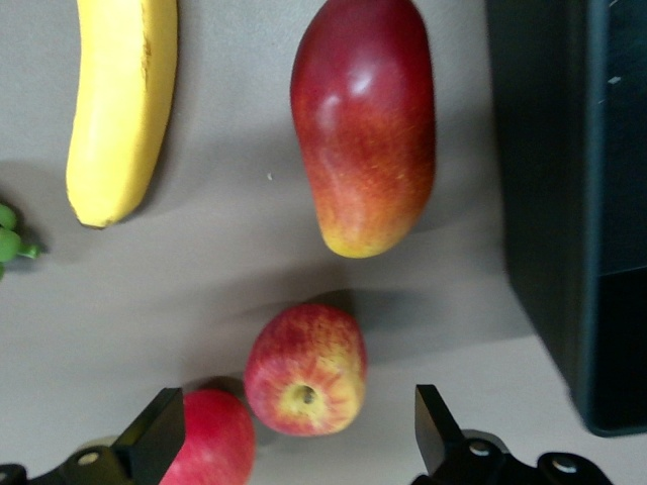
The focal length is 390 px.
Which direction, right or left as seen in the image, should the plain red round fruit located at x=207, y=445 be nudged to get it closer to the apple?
right
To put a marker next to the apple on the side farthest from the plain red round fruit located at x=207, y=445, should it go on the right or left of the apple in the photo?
right
